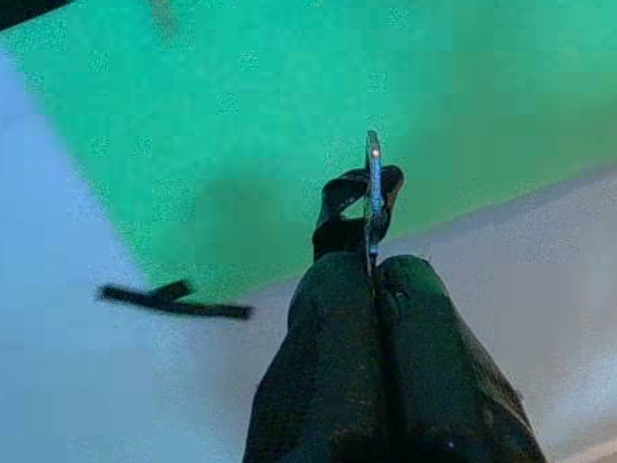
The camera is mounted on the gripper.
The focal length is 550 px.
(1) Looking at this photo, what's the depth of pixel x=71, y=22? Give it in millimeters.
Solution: About 321 millimeters.
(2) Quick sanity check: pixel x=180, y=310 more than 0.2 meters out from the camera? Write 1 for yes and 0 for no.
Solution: 1
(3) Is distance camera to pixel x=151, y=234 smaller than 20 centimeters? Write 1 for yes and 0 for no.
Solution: 0
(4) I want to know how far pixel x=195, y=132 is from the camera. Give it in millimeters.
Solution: About 374 millimeters.
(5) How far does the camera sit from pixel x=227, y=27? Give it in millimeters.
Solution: About 342 millimeters.
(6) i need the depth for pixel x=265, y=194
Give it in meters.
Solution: About 0.409 meters.
